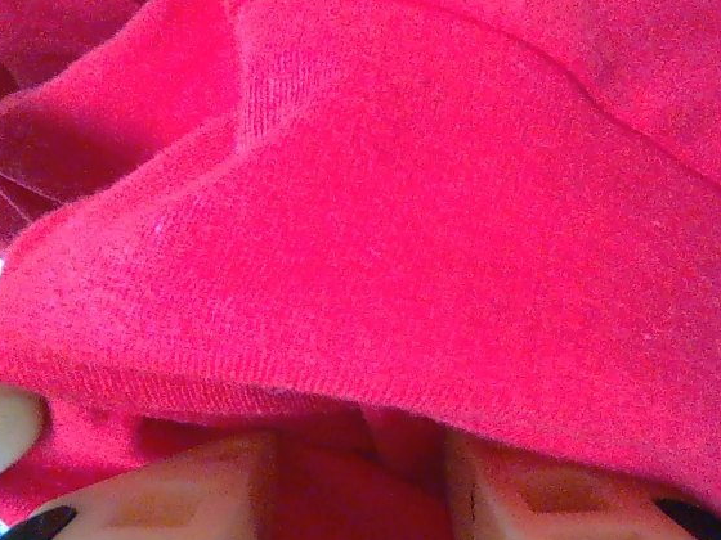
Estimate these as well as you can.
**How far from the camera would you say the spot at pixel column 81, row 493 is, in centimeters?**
6.8 centimeters

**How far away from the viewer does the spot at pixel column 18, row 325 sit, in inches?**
2.2 inches

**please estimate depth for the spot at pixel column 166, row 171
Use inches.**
2.4 inches

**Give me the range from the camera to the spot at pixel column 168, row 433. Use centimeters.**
7.3 centimeters

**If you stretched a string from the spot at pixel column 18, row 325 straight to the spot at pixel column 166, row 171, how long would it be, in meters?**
0.024 meters

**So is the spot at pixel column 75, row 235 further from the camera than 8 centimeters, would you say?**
No

